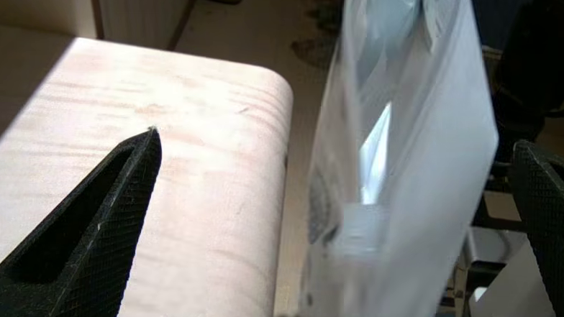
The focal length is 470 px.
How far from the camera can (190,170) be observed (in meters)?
0.351

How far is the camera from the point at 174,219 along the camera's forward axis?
317 millimetres

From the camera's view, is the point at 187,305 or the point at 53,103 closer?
the point at 187,305

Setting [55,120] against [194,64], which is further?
[194,64]

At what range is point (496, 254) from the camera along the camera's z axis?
1.808 feet

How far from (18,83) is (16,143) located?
7.2 cm

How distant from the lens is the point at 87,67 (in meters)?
0.419

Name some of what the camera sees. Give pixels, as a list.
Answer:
- slider [360, 231]

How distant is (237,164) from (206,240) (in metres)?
0.074

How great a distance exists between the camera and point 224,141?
14.84 inches

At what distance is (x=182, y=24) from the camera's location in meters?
1.867

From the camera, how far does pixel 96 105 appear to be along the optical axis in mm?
386

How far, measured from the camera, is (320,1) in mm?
2210

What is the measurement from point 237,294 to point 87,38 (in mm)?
298

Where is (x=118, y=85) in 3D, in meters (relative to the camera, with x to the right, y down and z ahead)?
(-0.140, -0.063, 0.407)

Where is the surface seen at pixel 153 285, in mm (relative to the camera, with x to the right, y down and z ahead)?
(-77, 76, 281)

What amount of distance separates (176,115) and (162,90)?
3.5cm

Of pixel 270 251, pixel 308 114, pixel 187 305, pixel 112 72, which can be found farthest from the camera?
pixel 308 114
